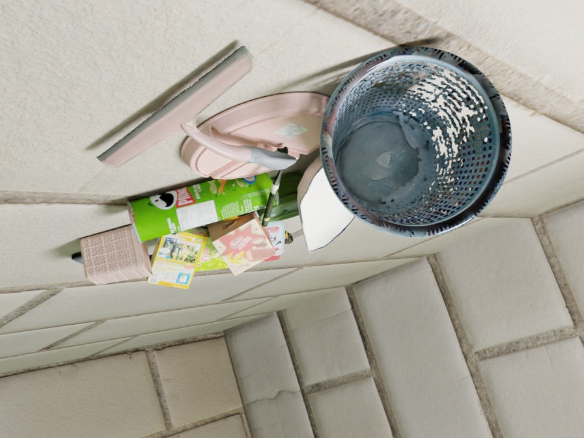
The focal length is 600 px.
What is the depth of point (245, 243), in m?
1.101
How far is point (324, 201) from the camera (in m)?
1.025
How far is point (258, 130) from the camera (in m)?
0.828
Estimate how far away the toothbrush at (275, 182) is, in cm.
91.0
